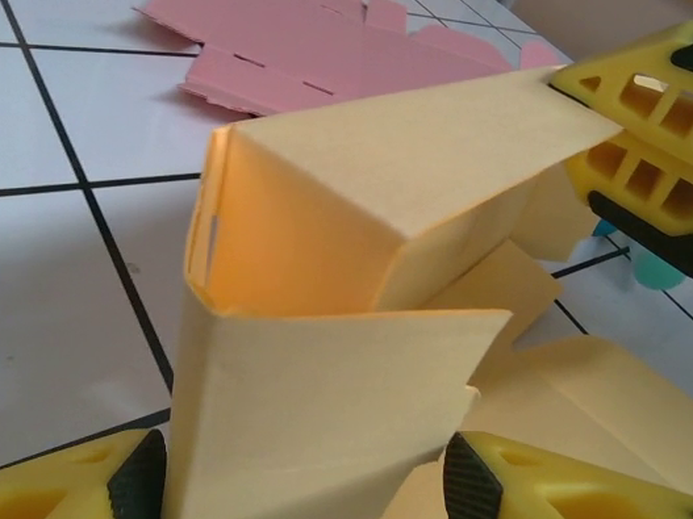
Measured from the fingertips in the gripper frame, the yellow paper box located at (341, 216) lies 5 mm to the right, 44 mm up and 4 mm forward.
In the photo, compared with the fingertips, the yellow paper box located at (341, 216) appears higher.
